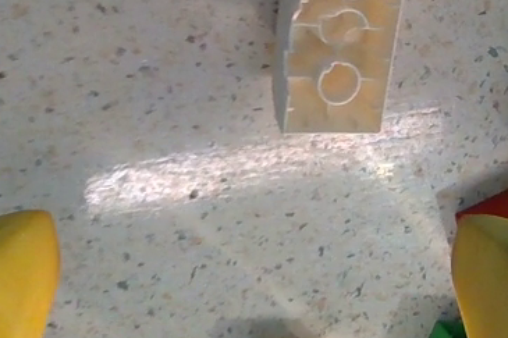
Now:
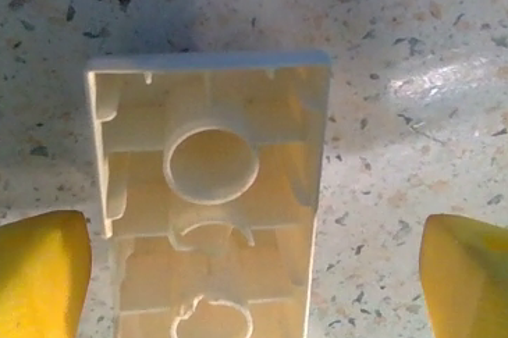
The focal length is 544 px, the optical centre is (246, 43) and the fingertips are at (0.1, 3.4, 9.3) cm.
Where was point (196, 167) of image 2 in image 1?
out of view
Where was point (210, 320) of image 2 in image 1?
[338, 77]
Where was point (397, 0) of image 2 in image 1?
out of view
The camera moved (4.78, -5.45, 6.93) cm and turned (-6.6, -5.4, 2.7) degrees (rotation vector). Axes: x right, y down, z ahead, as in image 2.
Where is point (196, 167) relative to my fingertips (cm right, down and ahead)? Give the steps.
Match in image 1: out of view, so can't triangulate
Estimated depth ≈ 7.7 cm
Right of the camera = (x - centre x) × depth / focal length = (196 - 246) × 7.7 / 544 = -0.7 cm
Down from the camera = (y - centre y) × depth / focal length = (167 - 43) × 7.7 / 544 = 1.8 cm
From the fingertips = (right, down, depth) - fingertips = (-0.7, 1.8, 7.7) - (0.1, 3.4, 9.3) = (-0.8, -1.6, -1.6) cm
Between the fingers? no
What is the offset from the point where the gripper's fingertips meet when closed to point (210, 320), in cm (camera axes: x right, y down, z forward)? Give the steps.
Match in image 1: (338, 77)
Lens distortion: small
With the camera's turn undone = (338, 77) rotated by (6.6, 5.4, -2.7) degrees = (392, 9)
Shift in y = 9 - 320 = -311 px
Pixels from centre = 9 - 43 = -34 px
Depth = (focal length × move down - pixels from centre × move ahead) / shift = (544 × (-5.45) - (-34) × 6.93) / (-311) = (-2964.8 - (-235.62)) / (-311) = -2729.18 / (-311) = 8.8 cm
Right of the camera = (x - centre x) × depth / focal length = (210 - 246) × 8.8 / 544 = -0.6 cm
Down from the camera = (y - centre y) × depth / focal length = (320 - 43) × 8.8 / 544 = 4.5 cm
From the fingertips = (right, down, depth) - fingertips = (-0.6, 4.5, 8.8) - (0.1, 3.4, 9.3) = (-0.7, 1.1, -0.5) cm
Between the fingers? yes
